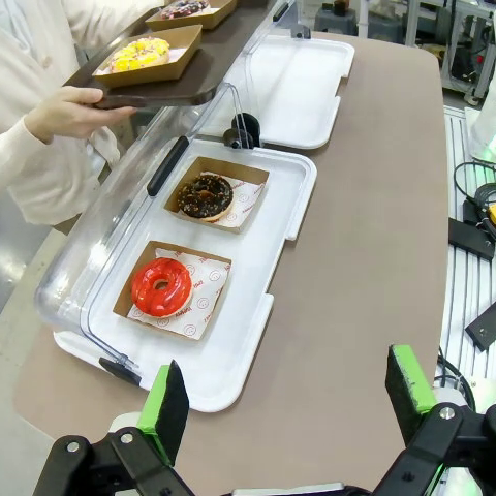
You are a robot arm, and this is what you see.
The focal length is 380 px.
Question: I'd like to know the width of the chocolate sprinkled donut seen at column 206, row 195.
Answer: 9.5 centimetres.

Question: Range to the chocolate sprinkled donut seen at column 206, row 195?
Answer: 61.6 centimetres.

